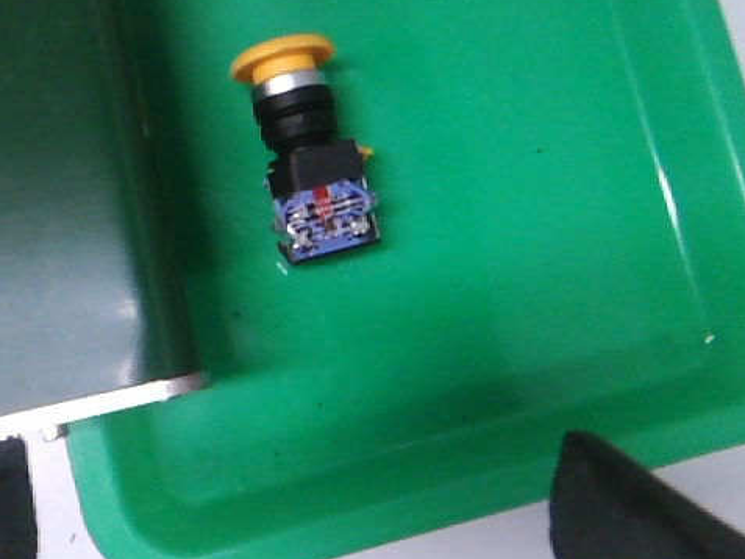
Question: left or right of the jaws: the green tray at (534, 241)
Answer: right

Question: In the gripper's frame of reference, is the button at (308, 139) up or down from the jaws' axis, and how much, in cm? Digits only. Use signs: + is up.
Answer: 2.4

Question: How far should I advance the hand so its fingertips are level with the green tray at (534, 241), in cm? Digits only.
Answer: 18.7

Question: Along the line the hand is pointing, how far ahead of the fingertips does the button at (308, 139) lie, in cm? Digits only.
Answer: 17.1

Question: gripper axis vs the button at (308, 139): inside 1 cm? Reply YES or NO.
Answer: NO

